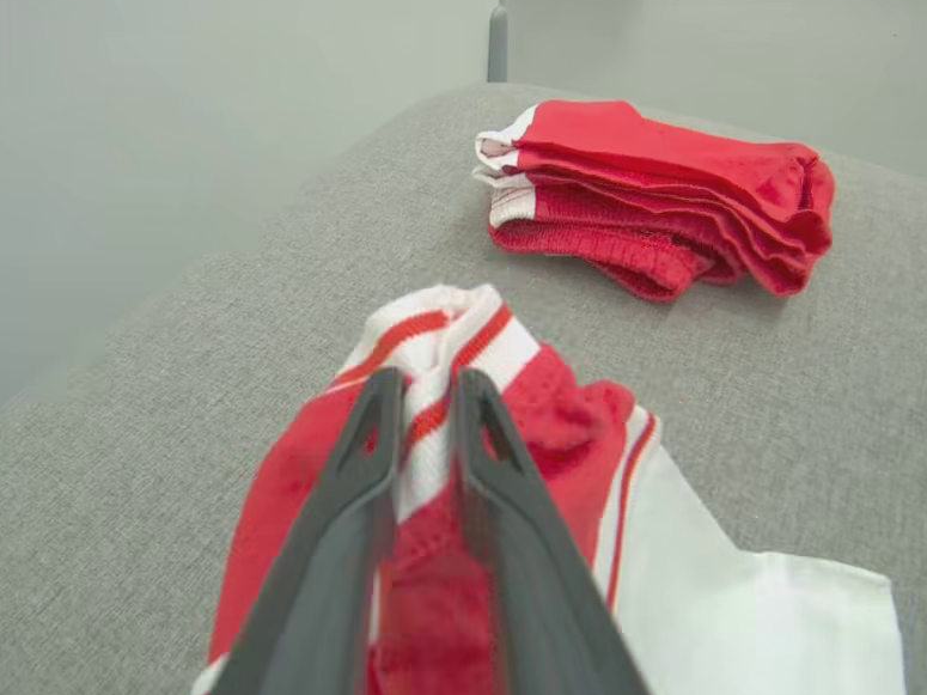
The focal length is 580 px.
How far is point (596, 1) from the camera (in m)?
1.929
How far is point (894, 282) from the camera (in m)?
0.283
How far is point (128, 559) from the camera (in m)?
0.195
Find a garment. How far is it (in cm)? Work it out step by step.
Position in the image: (669, 202)
Endpoints: (478, 163), (829, 246)
Size in the image = sqrt((829 - 478)**2 + (246 - 163)**2) = 361 px
Physical size ~ 15.4 cm
Distance = focal length * physical size / size in the image = 580 * 15.4 / 361 = 24.7 cm
